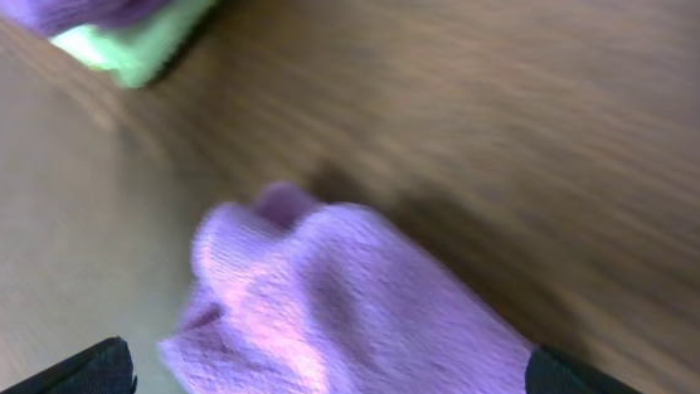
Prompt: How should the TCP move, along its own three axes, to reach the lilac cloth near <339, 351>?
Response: 0.4 centimetres to the right / 2.3 centimetres down / 3.3 centimetres forward

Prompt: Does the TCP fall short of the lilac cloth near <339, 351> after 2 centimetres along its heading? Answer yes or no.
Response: yes

